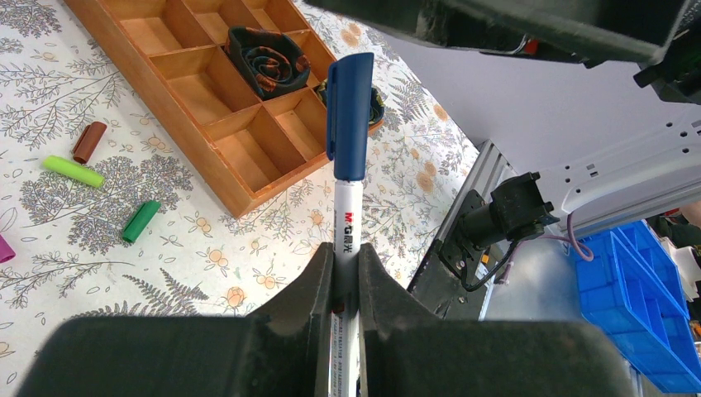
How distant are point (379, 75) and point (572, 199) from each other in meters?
0.392

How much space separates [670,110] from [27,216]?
928 mm

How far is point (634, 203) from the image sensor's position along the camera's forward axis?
2.350 ft

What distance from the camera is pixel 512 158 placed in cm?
82.8

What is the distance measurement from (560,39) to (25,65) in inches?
16.60

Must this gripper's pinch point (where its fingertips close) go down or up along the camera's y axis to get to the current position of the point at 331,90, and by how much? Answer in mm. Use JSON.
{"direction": "up", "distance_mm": 56}

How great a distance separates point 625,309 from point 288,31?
778 millimetres

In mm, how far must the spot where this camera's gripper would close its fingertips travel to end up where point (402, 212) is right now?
395

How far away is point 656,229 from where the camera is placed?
1.300m

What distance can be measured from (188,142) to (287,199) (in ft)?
0.407

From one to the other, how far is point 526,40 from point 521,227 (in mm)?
420

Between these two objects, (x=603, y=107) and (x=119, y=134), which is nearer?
(x=119, y=134)

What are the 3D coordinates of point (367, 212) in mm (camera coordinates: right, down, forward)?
(21, 16, 493)

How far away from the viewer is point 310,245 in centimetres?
41.6

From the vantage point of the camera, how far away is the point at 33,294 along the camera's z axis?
0.256 m

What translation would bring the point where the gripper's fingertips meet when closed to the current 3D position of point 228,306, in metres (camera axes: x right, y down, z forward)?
(-0.113, 0.079, 0.183)

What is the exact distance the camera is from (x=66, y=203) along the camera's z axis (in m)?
0.291

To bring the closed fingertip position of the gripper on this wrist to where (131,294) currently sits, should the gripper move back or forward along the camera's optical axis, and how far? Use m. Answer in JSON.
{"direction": "forward", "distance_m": 0.142}

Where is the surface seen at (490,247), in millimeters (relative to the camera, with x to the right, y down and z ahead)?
(244, 82, 626)

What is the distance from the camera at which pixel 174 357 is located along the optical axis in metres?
0.031

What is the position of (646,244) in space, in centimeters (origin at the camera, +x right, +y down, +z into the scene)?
(84.4, 12.4, 100.8)

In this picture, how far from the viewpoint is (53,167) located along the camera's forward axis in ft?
0.949

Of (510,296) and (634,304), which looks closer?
(510,296)

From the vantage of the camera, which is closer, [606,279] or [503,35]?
[503,35]

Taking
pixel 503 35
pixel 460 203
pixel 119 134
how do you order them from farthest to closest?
pixel 460 203, pixel 119 134, pixel 503 35

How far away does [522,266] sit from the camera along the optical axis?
671 mm

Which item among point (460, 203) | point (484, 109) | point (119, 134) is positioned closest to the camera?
point (119, 134)
